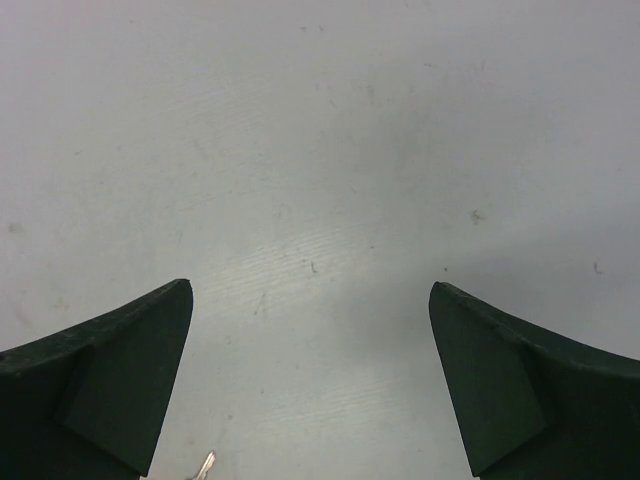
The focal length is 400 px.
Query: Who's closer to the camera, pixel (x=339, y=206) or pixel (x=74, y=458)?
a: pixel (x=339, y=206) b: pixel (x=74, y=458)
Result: b
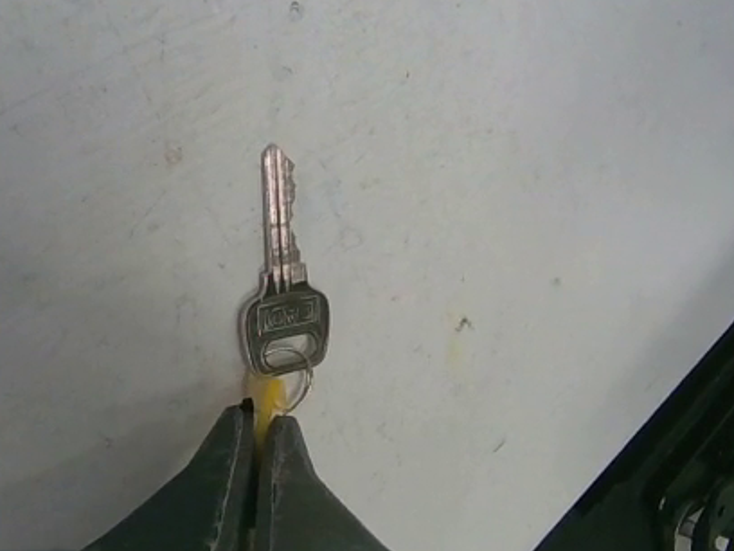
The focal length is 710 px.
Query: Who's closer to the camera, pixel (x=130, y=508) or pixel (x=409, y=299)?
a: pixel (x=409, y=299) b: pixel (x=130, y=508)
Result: b
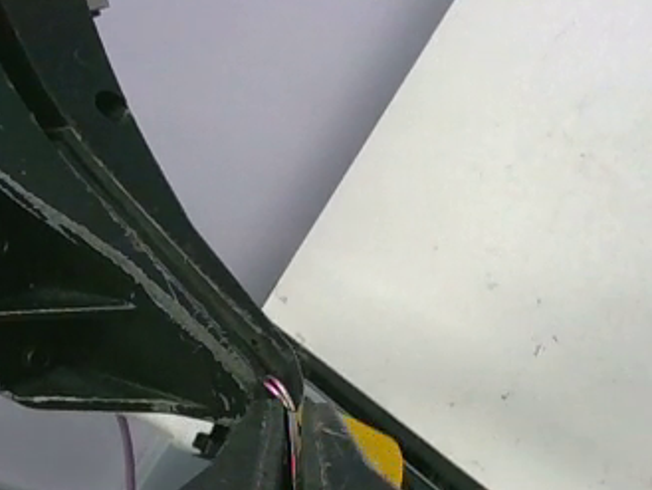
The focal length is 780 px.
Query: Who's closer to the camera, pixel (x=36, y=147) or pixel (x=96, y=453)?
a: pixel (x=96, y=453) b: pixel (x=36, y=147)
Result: b
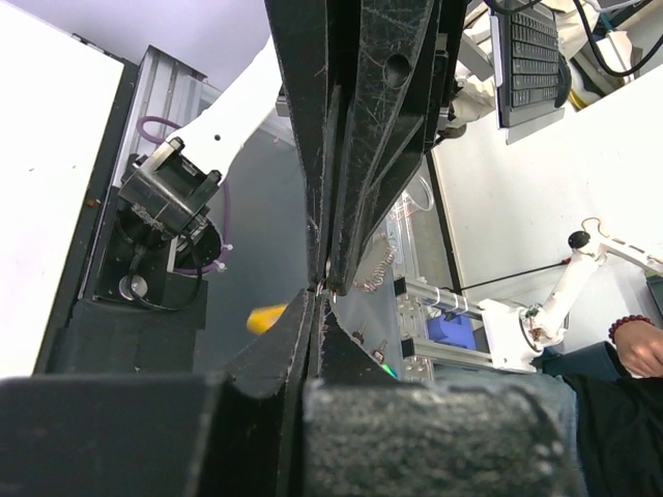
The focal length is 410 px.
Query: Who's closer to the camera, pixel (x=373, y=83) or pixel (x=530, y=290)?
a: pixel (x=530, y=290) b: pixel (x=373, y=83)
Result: b
